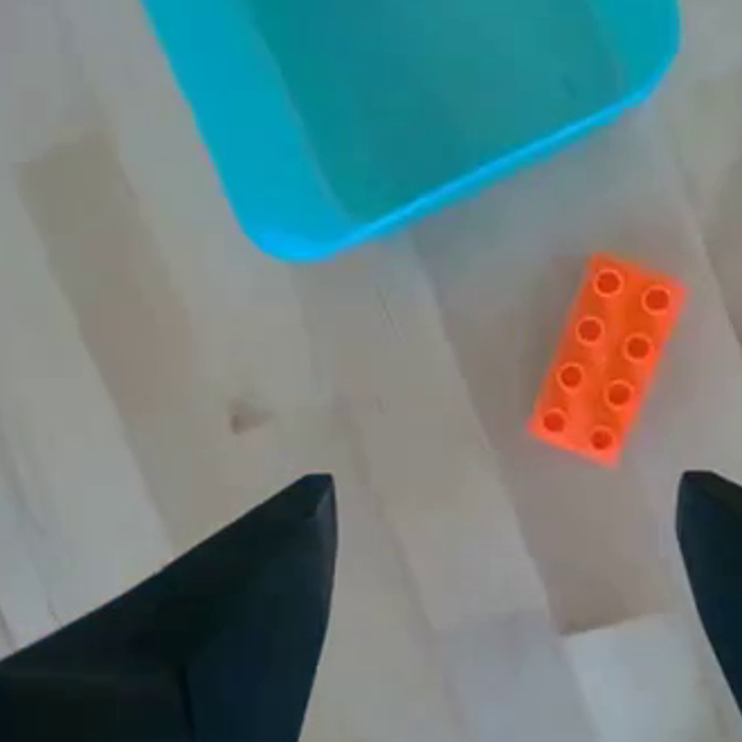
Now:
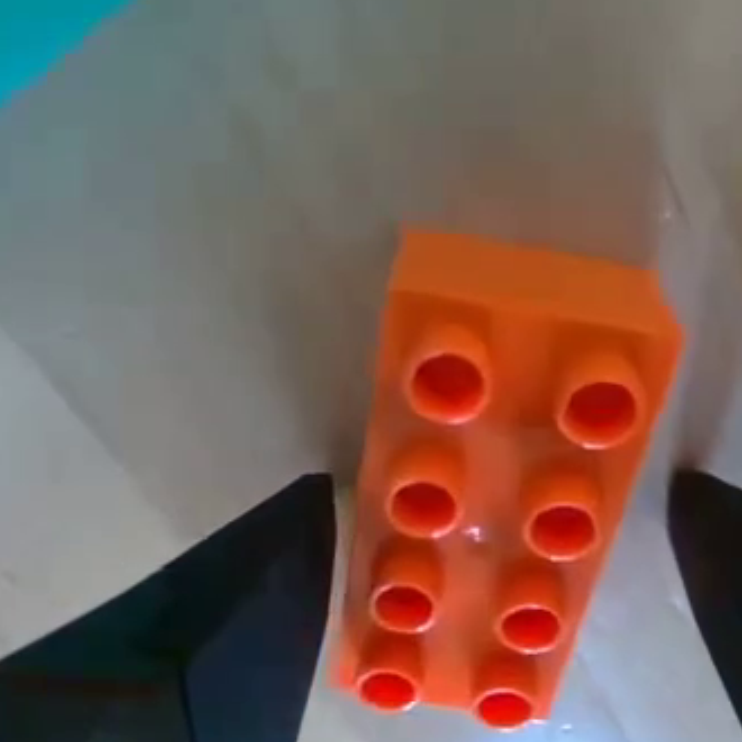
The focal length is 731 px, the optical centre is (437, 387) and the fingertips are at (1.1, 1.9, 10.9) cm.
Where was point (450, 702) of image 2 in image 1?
[577, 437]
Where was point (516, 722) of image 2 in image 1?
[605, 446]
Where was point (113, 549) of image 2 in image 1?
[437, 399]
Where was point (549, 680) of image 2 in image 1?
[628, 412]
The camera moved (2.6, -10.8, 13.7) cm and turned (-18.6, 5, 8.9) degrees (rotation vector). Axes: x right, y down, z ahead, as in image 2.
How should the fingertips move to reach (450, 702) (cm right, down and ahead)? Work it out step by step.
Same point in image 1: (577, 437)
Lens distortion: small
Without the rotation = (577, 437) rotated by (18.6, -5, -8.9) degrees = (503, 179)
Shift in y = 179 - 702 = -523 px
Pixels from centre = 179 - 387 = -208 px
Depth = (focal length * move down - pixels from centre * move ahead) / shift = (731 * (-10.8) - (-208) * 13.7) / (-523) = (-7894.8 - (-2849.6)) / (-523) = -5045.2 / (-523) = 9.6 cm
Right of the camera = (x - centre x) * depth / focal length = (450 - 437) * 9.6 / 731 = 0.2 cm
Down from the camera = (y - centre y) * depth / focal length = (702 - 387) * 9.6 / 731 = 4.1 cm
From the fingertips = (right, down, depth) - fingertips = (0.2, 4.1, 9.6) - (1.1, 1.9, 10.9) = (-0.9, 2.2, -1.3) cm
If I closed now, would that point be between the fingertips? maybe
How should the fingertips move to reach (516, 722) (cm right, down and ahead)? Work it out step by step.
Same point in image 1: (605, 446)
Lens distortion: small
Without the rotation = (605, 446) rotated by (18.6, -5, -8.9) degrees = (531, 184)
Shift in y = 184 - 722 = -538 px
Pixels from centre = 184 - 387 = -203 px
Depth = (focal length * move down - pixels from centre * move ahead) / shift = (731 * (-10.8) - (-203) * 13.7) / (-538) = (-7894.8 - (-2781.1)) / (-538) = -5113.7 / (-538) = 9.5 cm
Right of the camera = (x - centre x) * depth / focal length = (516 - 437) * 9.5 / 731 = 1.0 cm
Down from the camera = (y - centre y) * depth / focal length = (722 - 387) * 9.5 / 731 = 4.4 cm
From the fingertips = (right, down, depth) - fingertips = (1.0, 4.4, 9.5) - (1.1, 1.9, 10.9) = (-0.1, 2.5, -1.4) cm
If I closed now, would that point be between the fingertips? no
